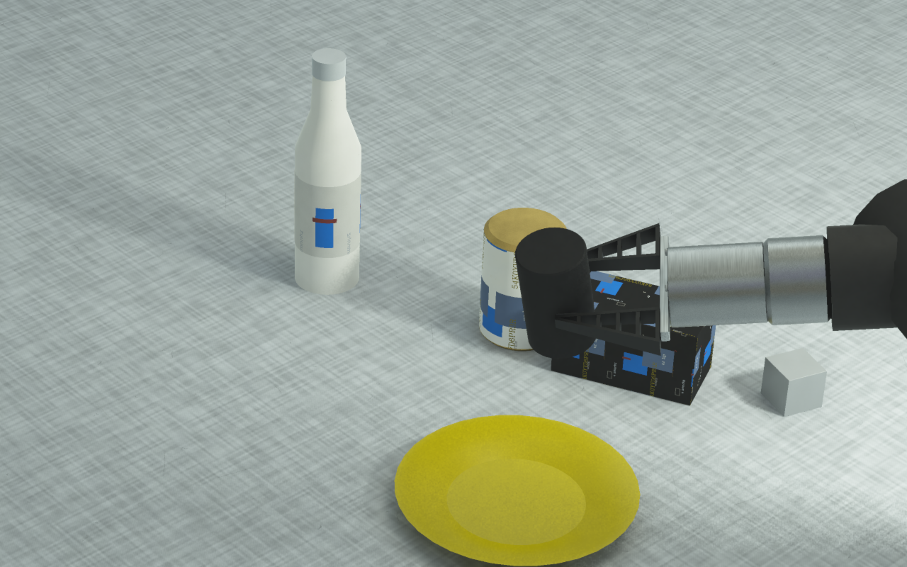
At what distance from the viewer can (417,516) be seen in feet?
6.310

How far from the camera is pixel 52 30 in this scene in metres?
2.644

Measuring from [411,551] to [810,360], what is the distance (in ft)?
1.354

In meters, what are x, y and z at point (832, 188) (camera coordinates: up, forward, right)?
(0.096, 2.416, 0.381)

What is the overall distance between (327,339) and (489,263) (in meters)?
0.165

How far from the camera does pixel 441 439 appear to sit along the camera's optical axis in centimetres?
201.1

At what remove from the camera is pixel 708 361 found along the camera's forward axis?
2122 millimetres

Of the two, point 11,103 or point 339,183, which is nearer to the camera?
point 339,183

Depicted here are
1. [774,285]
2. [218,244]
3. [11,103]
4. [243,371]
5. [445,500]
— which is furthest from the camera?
[11,103]

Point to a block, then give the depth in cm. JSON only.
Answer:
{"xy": [793, 382], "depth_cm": 206.5}

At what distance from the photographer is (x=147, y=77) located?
2.560 m

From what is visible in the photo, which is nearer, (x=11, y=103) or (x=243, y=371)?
(x=243, y=371)

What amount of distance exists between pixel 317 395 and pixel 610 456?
266mm

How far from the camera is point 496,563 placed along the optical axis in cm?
187.3

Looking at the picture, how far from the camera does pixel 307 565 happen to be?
6.206ft

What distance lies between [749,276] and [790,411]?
56.8cm

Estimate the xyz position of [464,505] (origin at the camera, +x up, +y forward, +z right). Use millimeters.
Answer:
(-180, 1956, 9)

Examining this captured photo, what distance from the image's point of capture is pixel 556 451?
2.012m

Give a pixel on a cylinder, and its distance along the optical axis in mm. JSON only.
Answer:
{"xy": [554, 289], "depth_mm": 1542}
